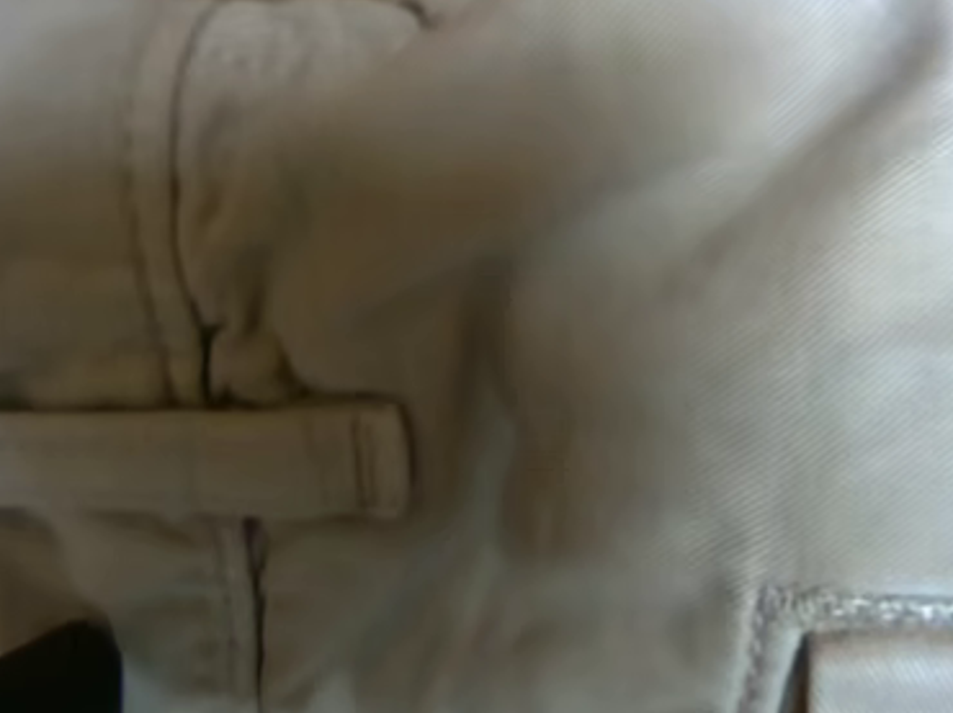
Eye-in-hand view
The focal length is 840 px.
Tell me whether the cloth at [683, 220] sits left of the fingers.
nope
